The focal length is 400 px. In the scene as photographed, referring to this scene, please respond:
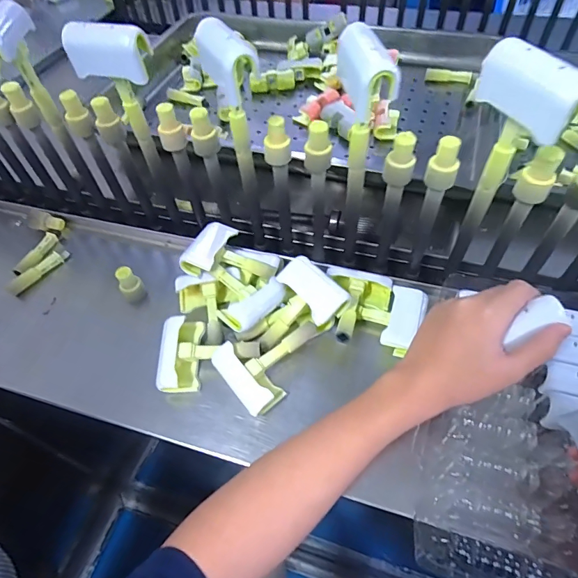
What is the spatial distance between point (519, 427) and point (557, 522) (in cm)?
7.4

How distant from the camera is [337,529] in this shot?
3.347 feet

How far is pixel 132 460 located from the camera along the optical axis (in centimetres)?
110.4

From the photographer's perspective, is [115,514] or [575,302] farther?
[115,514]

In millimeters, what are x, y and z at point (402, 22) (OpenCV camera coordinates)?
(222, -518, 779)

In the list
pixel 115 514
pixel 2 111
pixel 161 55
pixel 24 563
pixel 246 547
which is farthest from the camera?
pixel 115 514

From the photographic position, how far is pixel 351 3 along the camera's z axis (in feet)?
2.60

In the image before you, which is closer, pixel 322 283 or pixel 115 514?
pixel 322 283

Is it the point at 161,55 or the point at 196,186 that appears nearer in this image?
the point at 196,186

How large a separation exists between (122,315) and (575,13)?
900 millimetres

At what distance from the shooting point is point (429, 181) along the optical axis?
14.29 inches

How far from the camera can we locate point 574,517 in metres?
0.32

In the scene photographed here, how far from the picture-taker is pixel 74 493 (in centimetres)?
100.7

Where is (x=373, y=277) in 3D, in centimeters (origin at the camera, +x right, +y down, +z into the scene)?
(9.6, -1.3, 45.6)

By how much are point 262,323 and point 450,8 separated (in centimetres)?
72.5

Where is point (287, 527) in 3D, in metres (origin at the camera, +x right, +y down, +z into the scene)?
(-0.001, 0.181, 0.305)

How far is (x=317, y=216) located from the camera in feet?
1.47

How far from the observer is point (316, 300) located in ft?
1.36

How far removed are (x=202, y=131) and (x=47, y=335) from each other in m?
0.30

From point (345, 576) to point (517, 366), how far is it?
0.93 meters

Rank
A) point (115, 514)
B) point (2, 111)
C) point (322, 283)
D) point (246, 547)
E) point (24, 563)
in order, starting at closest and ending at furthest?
1. point (246, 547)
2. point (322, 283)
3. point (2, 111)
4. point (24, 563)
5. point (115, 514)

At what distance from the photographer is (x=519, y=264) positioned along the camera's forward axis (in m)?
0.42

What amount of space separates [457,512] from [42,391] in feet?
1.41
